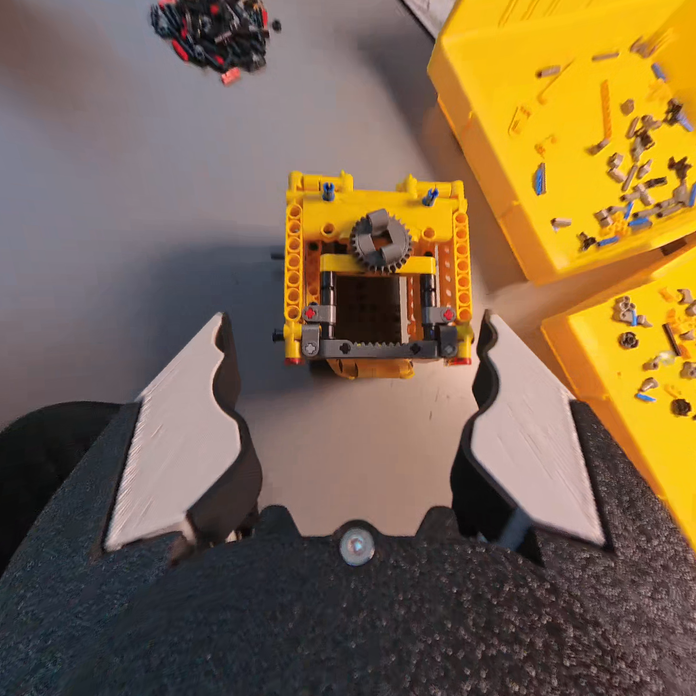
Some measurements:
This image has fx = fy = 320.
Input: Estimate the camera's range to the yellow brick model located at (375, 272).
Output: 14.4 cm
Input: Estimate the camera's range to the point at (81, 90).
Output: 24.3 cm
Input: Estimate the camera's range to the point at (559, 252).
Output: 21.9 cm
Input: Estimate the camera's range to the point at (29, 176).
Output: 23.0 cm
Input: Estimate the camera's range to the point at (563, 353).
Output: 23.0 cm
Input: Estimate the camera's range to the point at (18, 410).
Output: 21.2 cm
Input: The point at (64, 141) is how far from the camera?
Output: 23.6 cm
